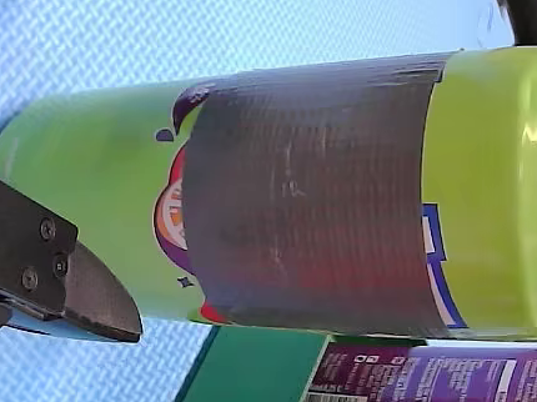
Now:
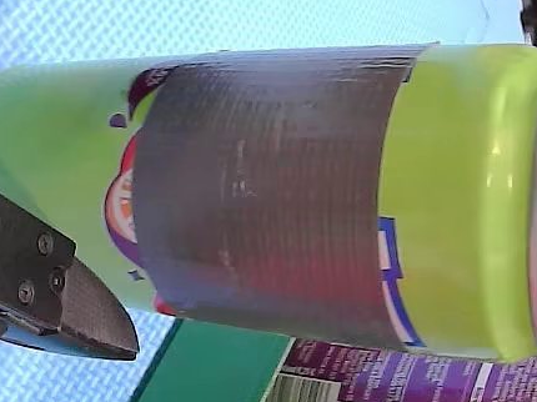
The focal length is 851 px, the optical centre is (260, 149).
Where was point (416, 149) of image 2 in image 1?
[453, 140]
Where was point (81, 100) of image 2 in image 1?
[125, 119]
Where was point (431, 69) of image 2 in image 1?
[461, 69]
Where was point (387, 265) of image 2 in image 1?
[431, 248]
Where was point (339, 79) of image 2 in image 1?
[375, 84]
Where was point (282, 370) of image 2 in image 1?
[311, 387]
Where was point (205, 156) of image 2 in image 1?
[253, 162]
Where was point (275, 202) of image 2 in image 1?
[323, 199]
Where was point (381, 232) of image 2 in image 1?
[425, 218]
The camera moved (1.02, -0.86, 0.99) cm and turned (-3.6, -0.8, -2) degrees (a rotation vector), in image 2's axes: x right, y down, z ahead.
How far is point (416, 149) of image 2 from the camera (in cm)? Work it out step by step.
Same point in image 1: (453, 140)
Lens distortion: too large to triangulate
Estimated depth ≈ 12.3 cm
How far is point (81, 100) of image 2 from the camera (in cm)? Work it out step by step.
Same point in image 1: (125, 119)
Lens distortion: small
Without the rotation = (125, 119) rotated by (3.6, 0.8, 2) degrees = (139, 61)
Disparity in x = 139 - 81 = 58 px
Pixels from centre = 139 - 260 = -121 px
Depth = (focal length × move right - pixels from centre × move ahead) / disparity = (851 × 1.02 - (-121) × 0.99) / 58 = (868.02 - (-119.79)) / 58 = 987.81 / 58 = 17.0 cm
